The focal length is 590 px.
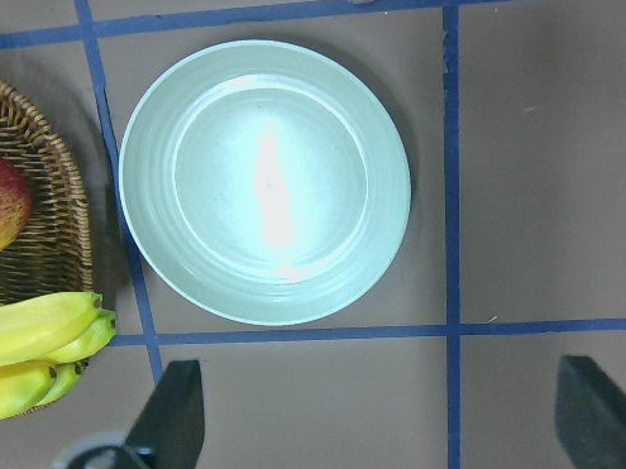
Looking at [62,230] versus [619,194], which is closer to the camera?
[619,194]

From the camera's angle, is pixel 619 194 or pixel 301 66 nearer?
pixel 301 66

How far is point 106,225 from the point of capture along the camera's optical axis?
44.5 centimetres

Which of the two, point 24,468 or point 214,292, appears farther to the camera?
point 24,468

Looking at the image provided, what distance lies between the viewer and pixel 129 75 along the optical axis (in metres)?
0.40

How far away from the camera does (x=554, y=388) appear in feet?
1.49

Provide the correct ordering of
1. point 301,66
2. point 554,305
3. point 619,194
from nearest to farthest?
point 301,66
point 619,194
point 554,305

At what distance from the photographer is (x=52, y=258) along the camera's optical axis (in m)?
0.45

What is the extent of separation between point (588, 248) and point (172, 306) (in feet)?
1.02

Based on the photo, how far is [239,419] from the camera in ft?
1.63

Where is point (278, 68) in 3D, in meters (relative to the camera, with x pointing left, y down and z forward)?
(0.022, -0.105, 0.374)

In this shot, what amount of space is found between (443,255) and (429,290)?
29 millimetres

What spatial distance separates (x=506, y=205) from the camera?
1.330 feet

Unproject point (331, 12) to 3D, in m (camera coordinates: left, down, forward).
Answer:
(-0.012, -0.141, 0.373)

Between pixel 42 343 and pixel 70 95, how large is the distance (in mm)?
168

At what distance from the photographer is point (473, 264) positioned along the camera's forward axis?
42.4 cm

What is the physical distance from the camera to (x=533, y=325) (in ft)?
1.43

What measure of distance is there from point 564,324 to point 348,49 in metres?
0.25

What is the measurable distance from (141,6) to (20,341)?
226 mm

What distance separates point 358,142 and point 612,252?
0.20 metres

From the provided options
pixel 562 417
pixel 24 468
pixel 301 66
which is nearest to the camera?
pixel 562 417

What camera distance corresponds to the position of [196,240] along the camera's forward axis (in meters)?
0.43

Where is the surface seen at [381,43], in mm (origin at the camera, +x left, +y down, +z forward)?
(-44, -123, 377)
